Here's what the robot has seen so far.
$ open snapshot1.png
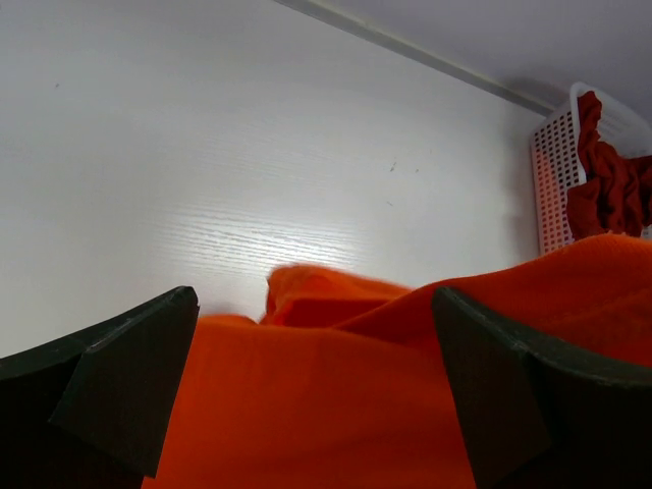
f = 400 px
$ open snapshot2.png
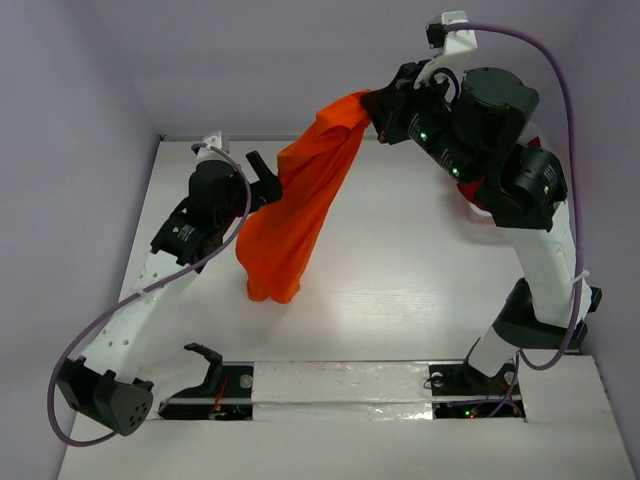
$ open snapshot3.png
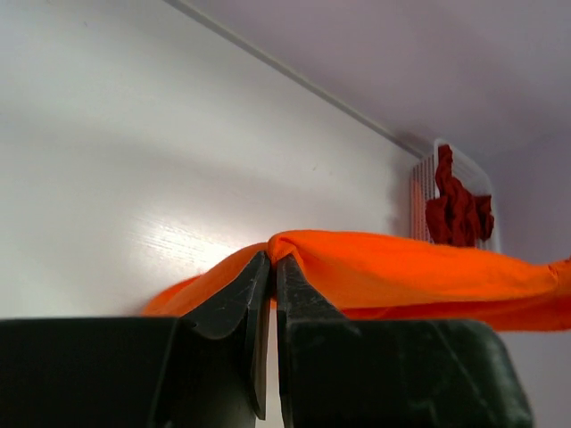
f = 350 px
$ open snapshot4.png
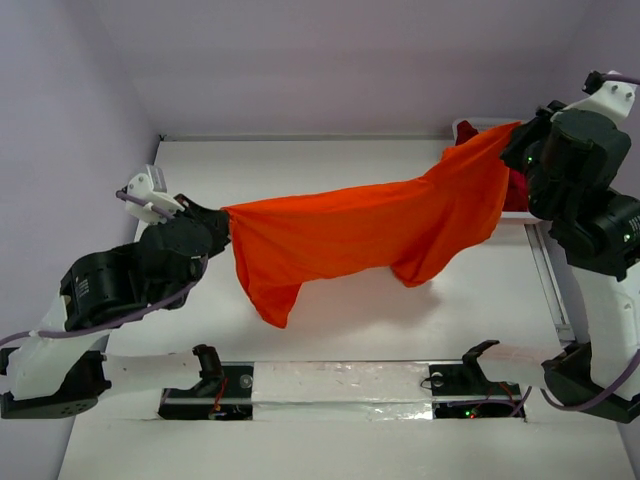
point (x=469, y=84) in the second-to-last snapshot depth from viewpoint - 76.4 cm.
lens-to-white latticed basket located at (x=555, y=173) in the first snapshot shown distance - 63.5 cm.
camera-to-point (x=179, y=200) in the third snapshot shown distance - 55.0 cm.
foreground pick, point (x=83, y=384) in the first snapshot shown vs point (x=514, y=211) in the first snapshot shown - Point (x=83, y=384) in the first snapshot shown.
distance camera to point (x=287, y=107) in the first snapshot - 48.8 cm.
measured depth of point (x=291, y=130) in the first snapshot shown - 48.4 cm.
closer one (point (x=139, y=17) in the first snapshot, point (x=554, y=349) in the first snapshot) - Point (x=554, y=349) in the first snapshot.
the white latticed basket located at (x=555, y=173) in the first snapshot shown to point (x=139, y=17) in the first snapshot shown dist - 61.9 cm.
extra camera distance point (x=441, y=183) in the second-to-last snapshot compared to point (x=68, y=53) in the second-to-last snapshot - 26.5 cm.
